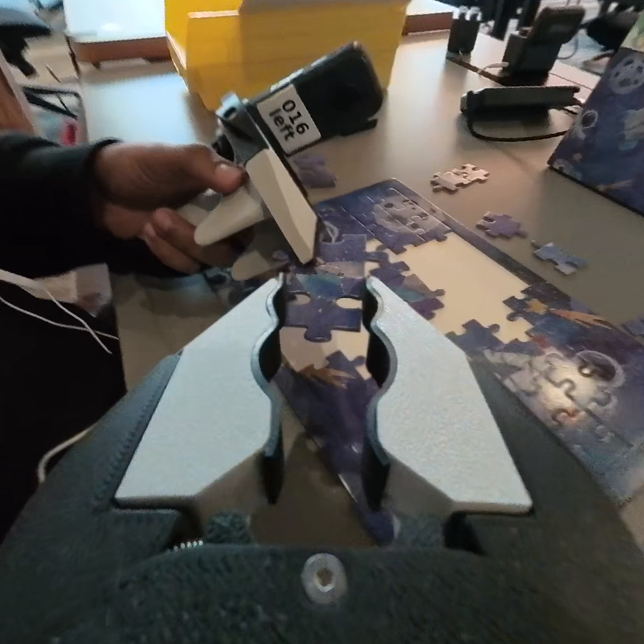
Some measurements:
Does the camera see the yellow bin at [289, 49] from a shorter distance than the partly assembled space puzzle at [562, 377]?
No.
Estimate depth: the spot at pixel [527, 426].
7.6 centimetres.
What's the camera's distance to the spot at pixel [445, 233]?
32.8 centimetres.
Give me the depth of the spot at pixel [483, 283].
28.8 centimetres.
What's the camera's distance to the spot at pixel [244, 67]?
46.1 centimetres.
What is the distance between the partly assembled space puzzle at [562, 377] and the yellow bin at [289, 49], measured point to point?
47.2 centimetres.
